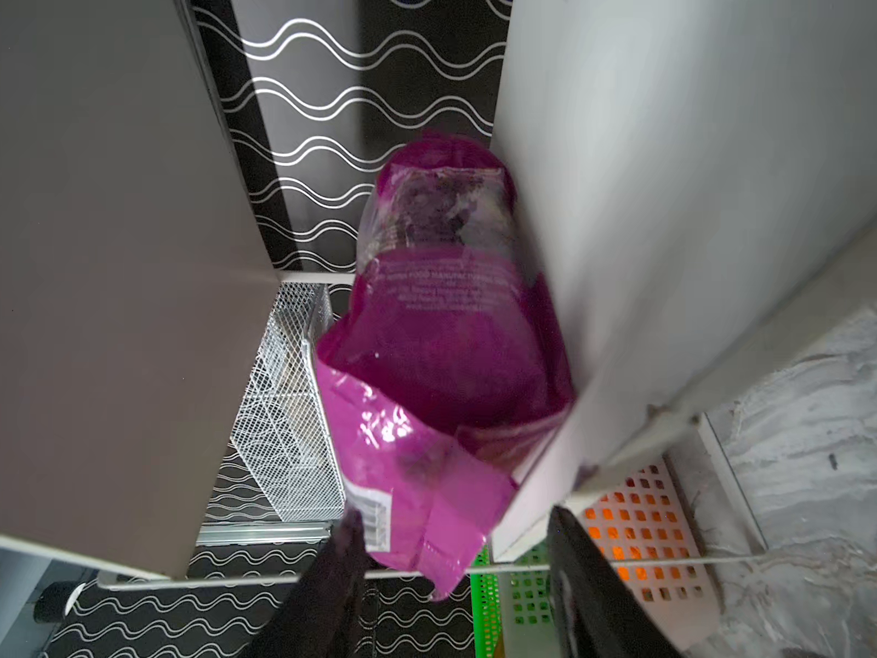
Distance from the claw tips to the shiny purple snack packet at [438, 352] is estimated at 1.7 inches.
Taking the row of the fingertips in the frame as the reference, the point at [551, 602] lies below it.
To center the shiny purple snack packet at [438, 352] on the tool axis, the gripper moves 0.1 inches left and 1.5 inches up.
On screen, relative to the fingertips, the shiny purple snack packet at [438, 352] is higher.
